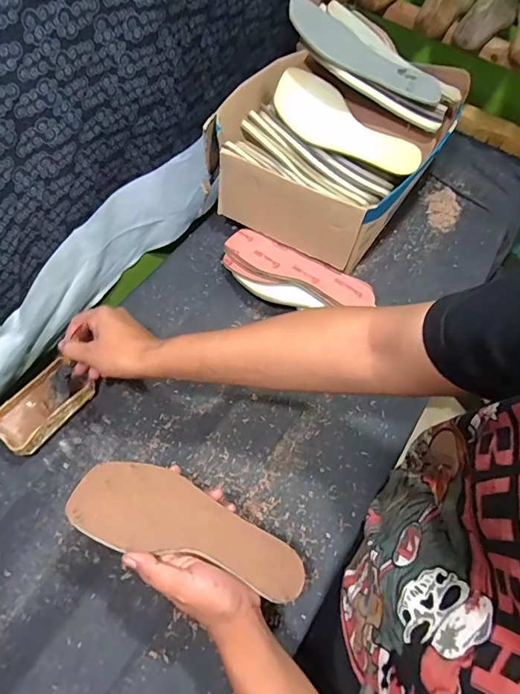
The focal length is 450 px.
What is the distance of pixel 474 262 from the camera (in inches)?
30.38

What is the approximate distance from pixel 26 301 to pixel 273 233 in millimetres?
445

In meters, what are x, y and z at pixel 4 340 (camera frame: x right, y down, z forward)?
(-0.426, -0.013, 0.730)

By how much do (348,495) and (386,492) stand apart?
164mm

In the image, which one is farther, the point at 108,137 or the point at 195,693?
the point at 108,137

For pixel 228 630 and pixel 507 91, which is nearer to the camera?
pixel 228 630

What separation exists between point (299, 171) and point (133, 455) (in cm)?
48.8

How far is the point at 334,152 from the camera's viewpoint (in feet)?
2.201

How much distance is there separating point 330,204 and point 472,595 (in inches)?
18.28

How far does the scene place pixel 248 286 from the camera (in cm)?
70.6

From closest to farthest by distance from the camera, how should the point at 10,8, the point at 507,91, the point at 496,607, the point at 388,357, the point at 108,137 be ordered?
the point at 496,607 → the point at 388,357 → the point at 10,8 → the point at 108,137 → the point at 507,91

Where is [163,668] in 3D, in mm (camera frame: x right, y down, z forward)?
(-106, 346, 522)

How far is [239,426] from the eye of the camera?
633 mm

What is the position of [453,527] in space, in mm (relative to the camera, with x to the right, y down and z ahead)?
(132, 122, 327)

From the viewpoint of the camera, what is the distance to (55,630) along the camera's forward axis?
1.735 ft

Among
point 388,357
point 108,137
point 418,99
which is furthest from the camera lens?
point 108,137

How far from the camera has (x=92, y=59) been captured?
0.609m

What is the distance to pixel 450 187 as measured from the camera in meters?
0.839

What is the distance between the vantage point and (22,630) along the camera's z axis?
539mm

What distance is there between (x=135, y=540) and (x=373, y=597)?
0.724ft

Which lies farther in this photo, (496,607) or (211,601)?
(211,601)

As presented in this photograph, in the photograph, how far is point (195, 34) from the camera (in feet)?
2.380

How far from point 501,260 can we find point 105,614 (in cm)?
86.0
